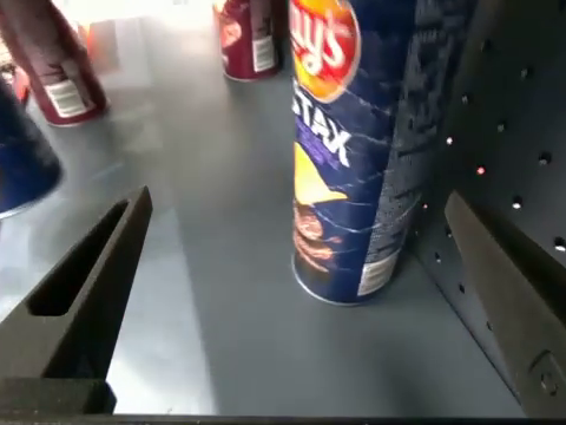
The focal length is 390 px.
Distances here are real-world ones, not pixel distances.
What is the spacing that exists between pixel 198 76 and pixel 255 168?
17.8 cm

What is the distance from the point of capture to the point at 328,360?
23.0cm

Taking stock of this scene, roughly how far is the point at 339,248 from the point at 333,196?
3.8 centimetres

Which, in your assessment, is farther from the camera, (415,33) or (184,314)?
(184,314)

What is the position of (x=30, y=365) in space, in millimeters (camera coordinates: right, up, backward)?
(-43, -26, -65)

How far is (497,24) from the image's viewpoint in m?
0.165

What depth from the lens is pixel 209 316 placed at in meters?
0.252

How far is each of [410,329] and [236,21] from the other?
326 mm

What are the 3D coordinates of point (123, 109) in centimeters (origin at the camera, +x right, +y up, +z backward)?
(-17.2, 11.1, -41.0)

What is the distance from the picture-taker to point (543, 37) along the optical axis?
14.9 cm

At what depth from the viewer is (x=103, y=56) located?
1.603 feet

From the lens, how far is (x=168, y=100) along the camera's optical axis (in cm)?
41.8

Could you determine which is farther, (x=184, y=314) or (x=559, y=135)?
(x=184, y=314)

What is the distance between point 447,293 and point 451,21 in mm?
179

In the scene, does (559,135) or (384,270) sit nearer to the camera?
(559,135)

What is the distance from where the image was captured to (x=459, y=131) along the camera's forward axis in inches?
8.02

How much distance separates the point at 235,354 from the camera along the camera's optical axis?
0.234 m

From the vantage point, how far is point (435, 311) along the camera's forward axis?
0.250 m

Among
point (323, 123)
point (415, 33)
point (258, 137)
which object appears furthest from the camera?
point (258, 137)

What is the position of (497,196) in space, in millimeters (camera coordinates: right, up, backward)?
(105, 8, -191)

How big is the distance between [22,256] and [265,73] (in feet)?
0.977

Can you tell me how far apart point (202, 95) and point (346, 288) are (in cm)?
28.6

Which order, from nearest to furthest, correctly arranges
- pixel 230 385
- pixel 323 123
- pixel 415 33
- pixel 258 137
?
1. pixel 415 33
2. pixel 323 123
3. pixel 230 385
4. pixel 258 137
